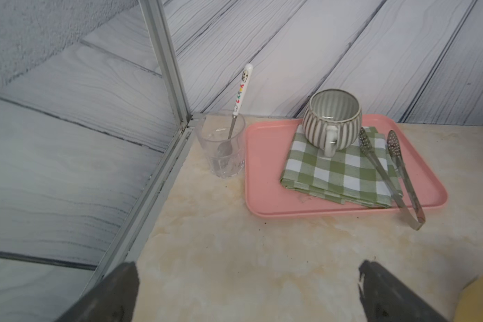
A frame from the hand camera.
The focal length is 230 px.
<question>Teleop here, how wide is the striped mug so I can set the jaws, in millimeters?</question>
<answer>Approx. 89 mm.</answer>
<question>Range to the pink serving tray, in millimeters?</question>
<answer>Approx. 366 mm.</answer>
